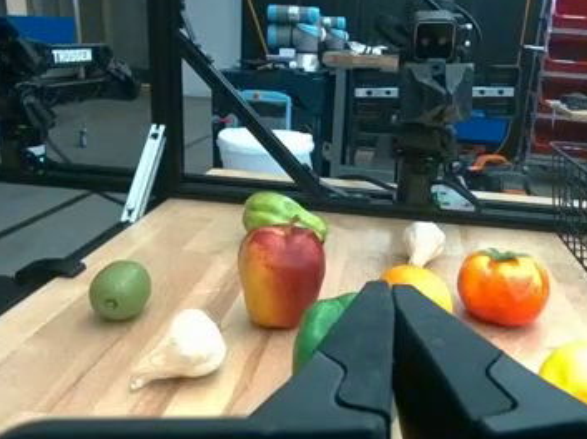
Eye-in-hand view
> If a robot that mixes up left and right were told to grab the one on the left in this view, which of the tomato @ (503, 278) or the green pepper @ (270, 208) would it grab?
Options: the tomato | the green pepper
the tomato
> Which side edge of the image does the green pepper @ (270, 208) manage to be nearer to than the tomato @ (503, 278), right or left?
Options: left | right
left
